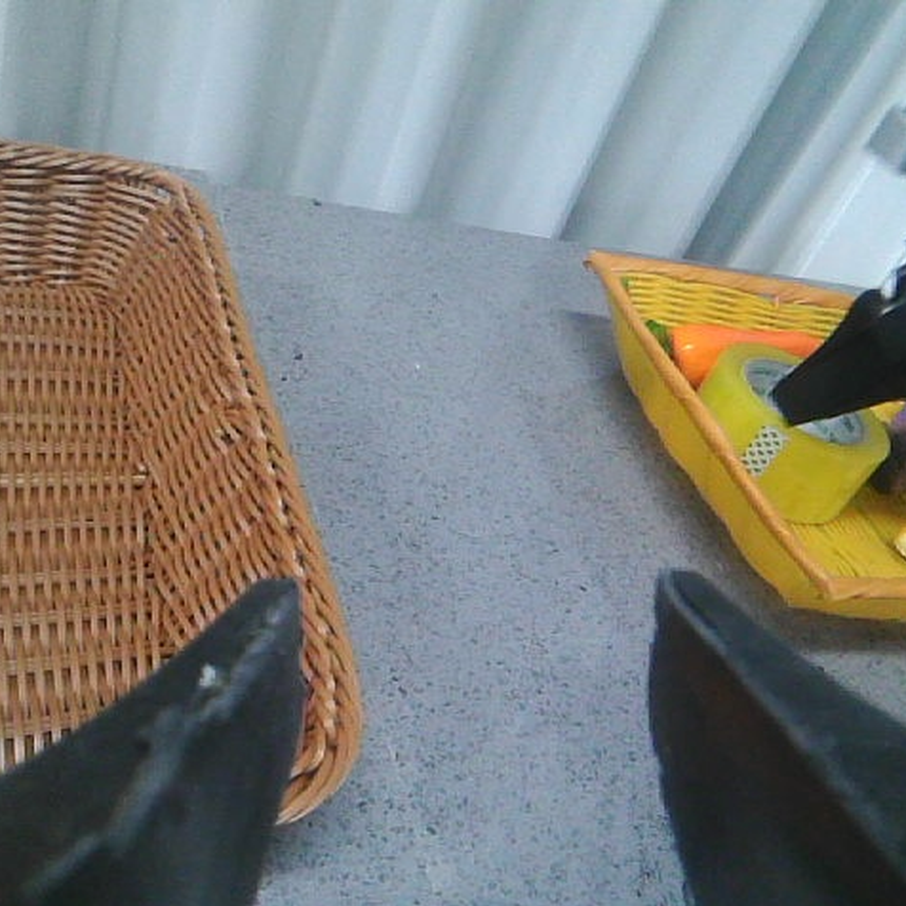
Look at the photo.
1. Imagine wiping the image blank with a sideways stroke beginning at the left border. Does the yellow basket located at x=857, y=585 vanish ahead of the centre point?
No.
2. If the brown wicker basket located at x=82, y=484 were shoved to the right across the picture, would it head toward the edge or the middle?
The middle.
